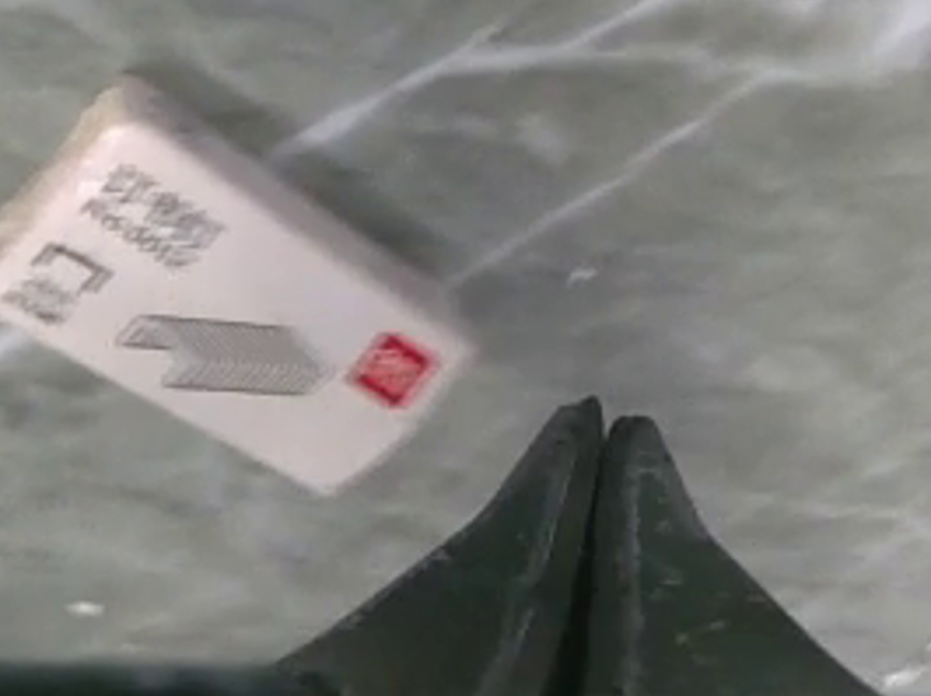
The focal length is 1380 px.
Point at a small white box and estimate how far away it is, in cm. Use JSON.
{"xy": [152, 257], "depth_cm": 16.4}
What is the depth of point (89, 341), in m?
0.166
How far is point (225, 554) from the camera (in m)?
0.207
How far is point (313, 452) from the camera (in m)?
0.184
